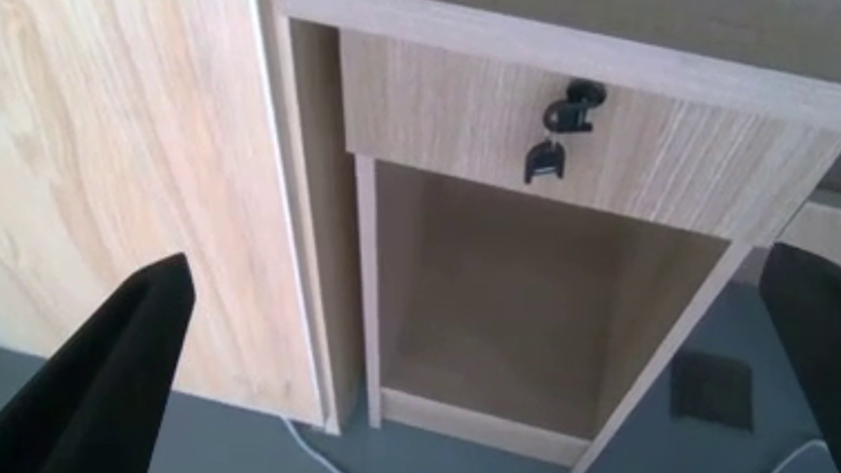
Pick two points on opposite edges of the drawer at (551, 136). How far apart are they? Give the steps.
True size ~ 29.5 cm
Edges: (344, 93), (809, 191)
Size in the image = sqrt((809 - 344)**2 + (191 - 93)**2) = 475 px
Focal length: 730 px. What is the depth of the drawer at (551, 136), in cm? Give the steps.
Distance = focal length * true size / size in the image = 730 * 29.5 / 475 = 45.3 cm
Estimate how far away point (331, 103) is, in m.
0.506
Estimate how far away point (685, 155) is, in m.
0.443
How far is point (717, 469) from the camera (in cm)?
102.4
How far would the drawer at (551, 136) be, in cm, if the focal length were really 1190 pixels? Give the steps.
Distance = focal length * true size / size in the image = 1190 * 29.5 / 475 = 73.9 cm
